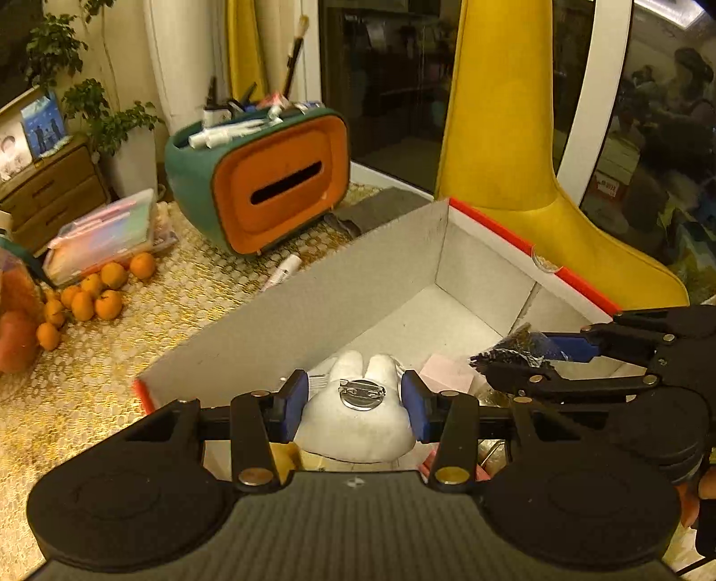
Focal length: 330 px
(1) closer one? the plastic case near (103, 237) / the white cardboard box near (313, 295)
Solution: white cardboard box
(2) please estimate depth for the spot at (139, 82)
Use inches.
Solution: 41.6
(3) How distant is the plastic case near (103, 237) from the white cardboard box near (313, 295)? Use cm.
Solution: 33.1
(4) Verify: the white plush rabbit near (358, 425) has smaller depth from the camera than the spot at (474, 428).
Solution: Nope.
